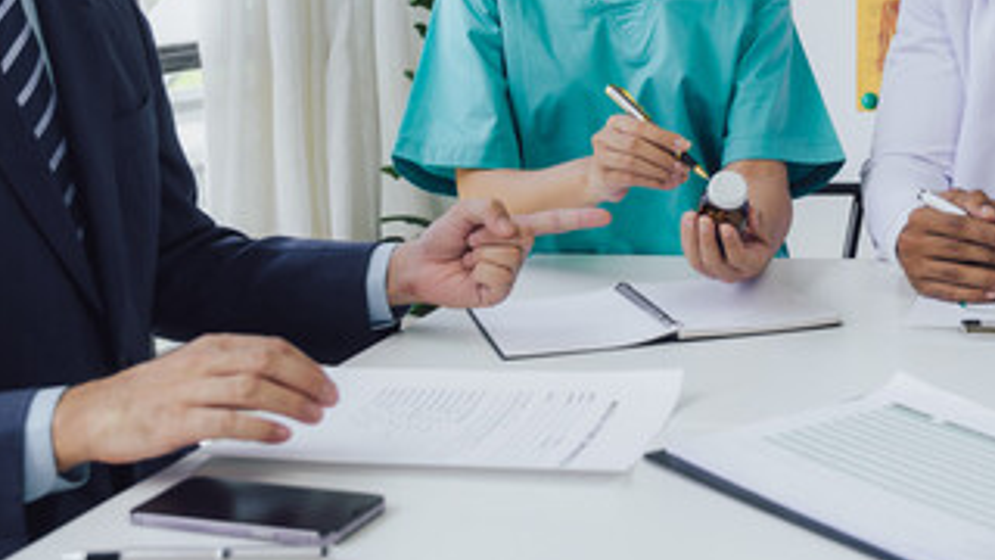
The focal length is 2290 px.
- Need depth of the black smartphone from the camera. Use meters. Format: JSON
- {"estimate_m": 1.33}
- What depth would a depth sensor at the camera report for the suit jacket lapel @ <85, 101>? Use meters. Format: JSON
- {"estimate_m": 1.61}
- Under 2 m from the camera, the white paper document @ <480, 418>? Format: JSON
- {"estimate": true}
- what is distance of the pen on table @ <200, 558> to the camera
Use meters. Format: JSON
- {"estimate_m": 1.28}
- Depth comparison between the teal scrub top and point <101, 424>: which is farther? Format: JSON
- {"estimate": "teal scrub top"}
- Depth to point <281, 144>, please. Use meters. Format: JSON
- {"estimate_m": 3.08}
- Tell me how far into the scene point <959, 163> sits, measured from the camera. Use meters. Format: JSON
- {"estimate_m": 2.28}
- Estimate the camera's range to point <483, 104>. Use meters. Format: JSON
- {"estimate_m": 2.17}
